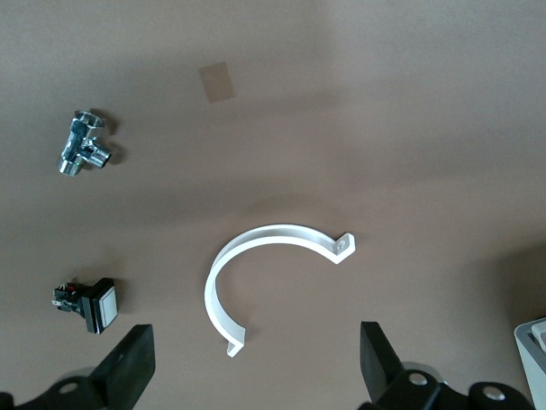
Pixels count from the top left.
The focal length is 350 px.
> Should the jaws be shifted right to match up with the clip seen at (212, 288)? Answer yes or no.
No
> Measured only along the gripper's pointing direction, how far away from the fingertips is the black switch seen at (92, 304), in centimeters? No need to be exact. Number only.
19
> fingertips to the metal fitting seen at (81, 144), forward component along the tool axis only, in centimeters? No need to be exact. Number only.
15
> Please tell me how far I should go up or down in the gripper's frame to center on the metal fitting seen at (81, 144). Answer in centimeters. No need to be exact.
10 up
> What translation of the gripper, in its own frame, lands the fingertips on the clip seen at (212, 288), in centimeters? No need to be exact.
6 left; 5 down; 20 forward
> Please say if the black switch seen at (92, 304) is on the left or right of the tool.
left
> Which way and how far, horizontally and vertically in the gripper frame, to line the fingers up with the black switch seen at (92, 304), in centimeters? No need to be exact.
18 left; 6 down
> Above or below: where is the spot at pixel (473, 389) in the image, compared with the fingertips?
Below
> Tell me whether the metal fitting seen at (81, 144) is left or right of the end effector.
left
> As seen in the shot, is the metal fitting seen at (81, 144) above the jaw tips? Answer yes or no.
Yes
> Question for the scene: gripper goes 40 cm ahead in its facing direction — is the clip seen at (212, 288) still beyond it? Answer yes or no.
No
